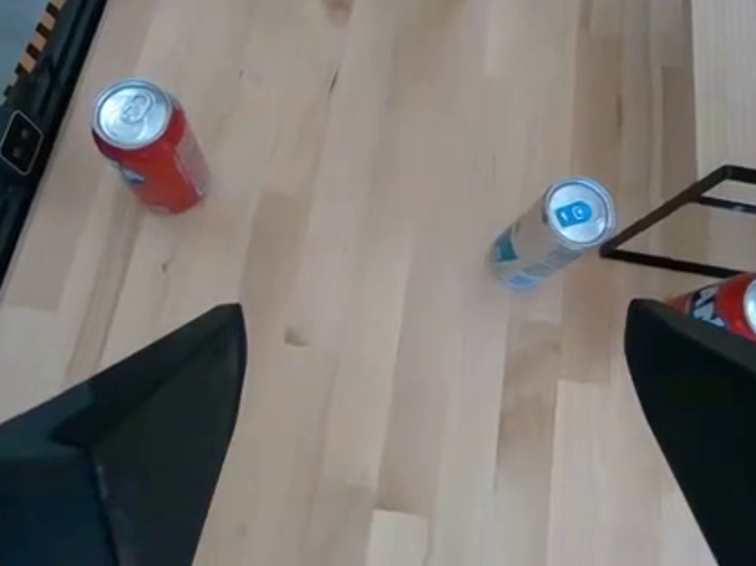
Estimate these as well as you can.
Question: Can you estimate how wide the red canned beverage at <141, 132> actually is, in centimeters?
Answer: 6.0 cm

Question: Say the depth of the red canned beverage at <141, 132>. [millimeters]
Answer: 400 mm

